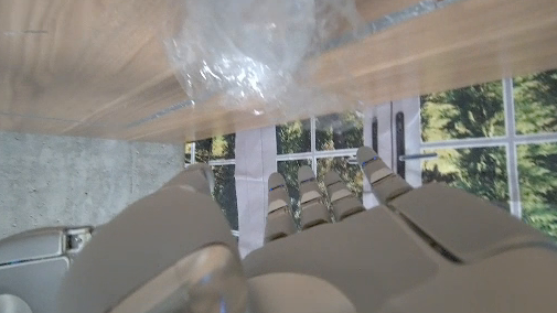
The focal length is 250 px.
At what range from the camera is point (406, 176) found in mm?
437

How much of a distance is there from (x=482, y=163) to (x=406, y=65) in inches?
7.98

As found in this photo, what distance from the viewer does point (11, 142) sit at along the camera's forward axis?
0.61m

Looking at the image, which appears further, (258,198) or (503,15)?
(258,198)

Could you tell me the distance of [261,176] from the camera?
2.188 ft

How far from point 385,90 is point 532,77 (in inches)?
7.52

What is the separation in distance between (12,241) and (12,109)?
0.36m

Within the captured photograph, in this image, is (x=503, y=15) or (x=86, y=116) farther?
(x=86, y=116)

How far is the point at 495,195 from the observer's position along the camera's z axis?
360 millimetres

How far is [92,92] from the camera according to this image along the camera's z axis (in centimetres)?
36.1

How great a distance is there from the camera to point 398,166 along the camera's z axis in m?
0.45

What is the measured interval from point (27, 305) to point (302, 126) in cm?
50.3

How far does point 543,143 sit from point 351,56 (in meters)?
0.30

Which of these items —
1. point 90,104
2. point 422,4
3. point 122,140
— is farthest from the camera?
point 122,140

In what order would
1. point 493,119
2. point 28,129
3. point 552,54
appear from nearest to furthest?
point 552,54 → point 493,119 → point 28,129

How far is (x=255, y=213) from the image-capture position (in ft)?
2.22

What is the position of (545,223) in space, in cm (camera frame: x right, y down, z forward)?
(36.0, 8.3, 32.7)

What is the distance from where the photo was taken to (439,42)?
25.3cm

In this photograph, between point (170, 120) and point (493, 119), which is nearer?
point (493, 119)

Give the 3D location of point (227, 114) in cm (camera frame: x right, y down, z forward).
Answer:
(-10.6, -8.1, 51.4)

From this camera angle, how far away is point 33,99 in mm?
381

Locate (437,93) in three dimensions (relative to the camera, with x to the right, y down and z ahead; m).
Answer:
(0.269, -0.098, 0.417)

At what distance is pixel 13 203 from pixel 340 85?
0.81 m
